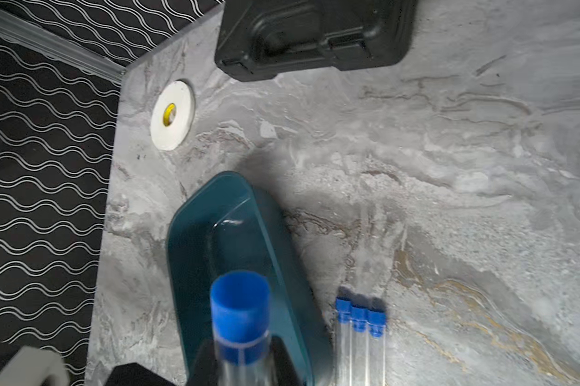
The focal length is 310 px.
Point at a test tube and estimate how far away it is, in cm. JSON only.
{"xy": [241, 375], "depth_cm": 7.8}
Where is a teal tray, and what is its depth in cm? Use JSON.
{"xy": [229, 232], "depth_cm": 42.6}
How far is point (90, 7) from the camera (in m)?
0.614
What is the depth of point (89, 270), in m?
0.738
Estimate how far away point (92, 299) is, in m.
0.739
